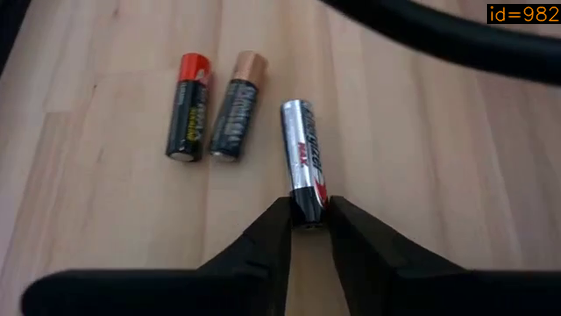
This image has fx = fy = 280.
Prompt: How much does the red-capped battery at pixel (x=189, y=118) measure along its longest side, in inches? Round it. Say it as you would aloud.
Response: two inches

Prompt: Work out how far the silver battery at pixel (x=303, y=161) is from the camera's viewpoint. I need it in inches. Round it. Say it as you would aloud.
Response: four inches

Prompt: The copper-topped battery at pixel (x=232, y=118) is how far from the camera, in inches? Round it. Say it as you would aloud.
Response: four inches

